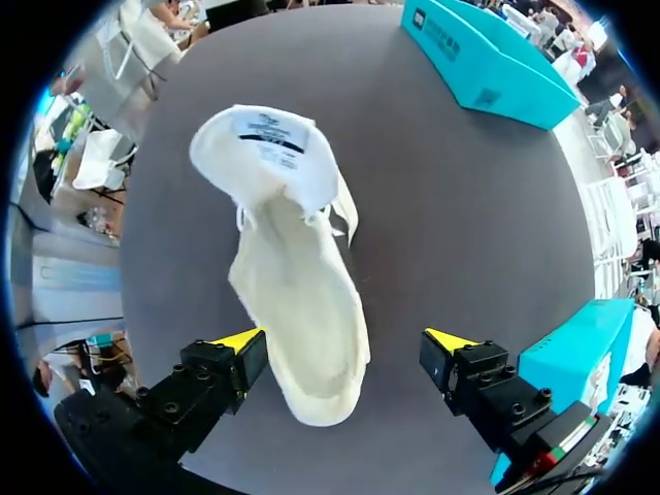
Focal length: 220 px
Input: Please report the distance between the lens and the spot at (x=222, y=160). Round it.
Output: About 9 cm
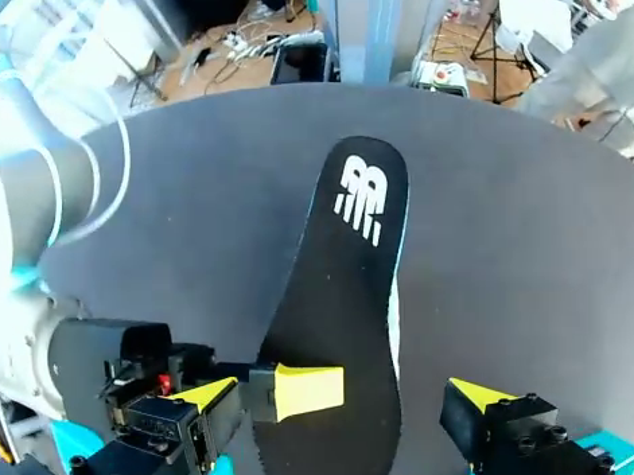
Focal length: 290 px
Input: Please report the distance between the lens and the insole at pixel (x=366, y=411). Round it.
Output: About 13 cm
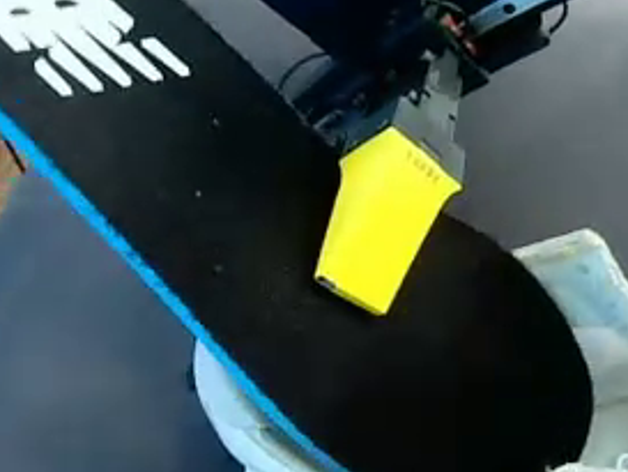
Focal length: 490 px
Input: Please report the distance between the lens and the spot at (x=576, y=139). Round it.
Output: About 32 cm
